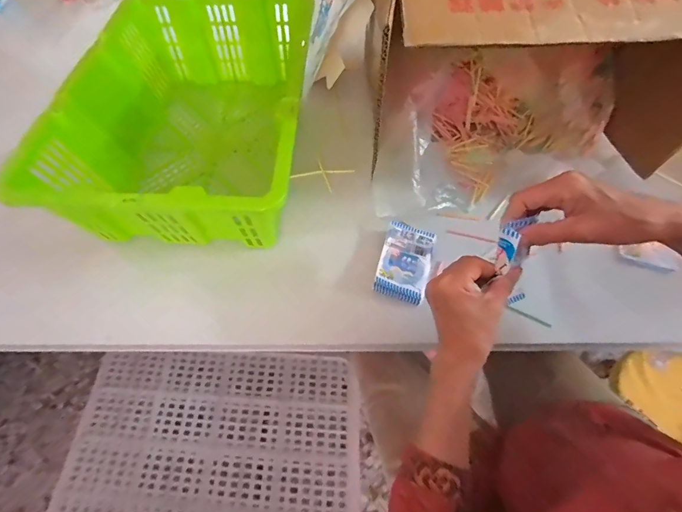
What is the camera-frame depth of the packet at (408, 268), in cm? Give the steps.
Opposite edges: (416, 228), (395, 298)
Physical span across the view ~ 10.4 cm
Span in the image = sqrt((416 - 395)**2 + (298 - 228)**2) = 73 px
Focal length ~ 340 px
Depth = focal length * physical span / span in the image = 340 * 10.4 / 73 = 48.4 cm
